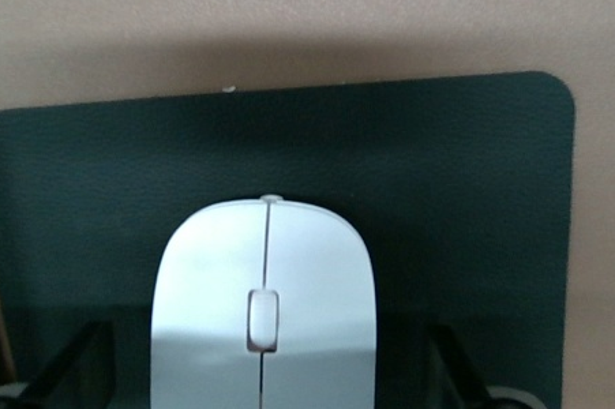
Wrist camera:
Would you say the mouse is less than 0.6 inches from the gripper's fingertips?
Answer: no
